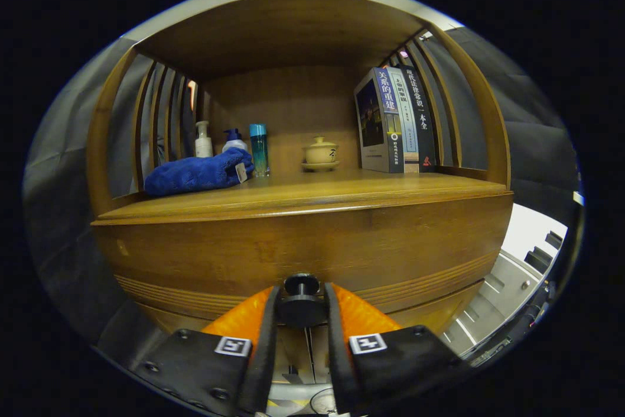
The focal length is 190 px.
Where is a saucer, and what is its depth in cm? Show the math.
Location: (324, 166)
Endpoints: (303, 167), (337, 165)
Apparent size = sqrt((337 - 303)^2 + (167 - 165)^2) = 34 px
Real size: about 7.4 cm
Depth = focal length * real size / apparent size = 190 * 7.4 / 34 = 41.4 cm
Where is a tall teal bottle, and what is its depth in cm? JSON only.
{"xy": [258, 138], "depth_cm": 40.7}
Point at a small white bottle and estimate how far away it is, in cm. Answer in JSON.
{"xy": [203, 144], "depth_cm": 41.3}
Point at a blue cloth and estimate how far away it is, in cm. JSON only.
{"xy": [190, 175], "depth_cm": 24.7}
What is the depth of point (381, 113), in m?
0.281
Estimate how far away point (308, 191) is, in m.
0.168
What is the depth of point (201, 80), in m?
0.381
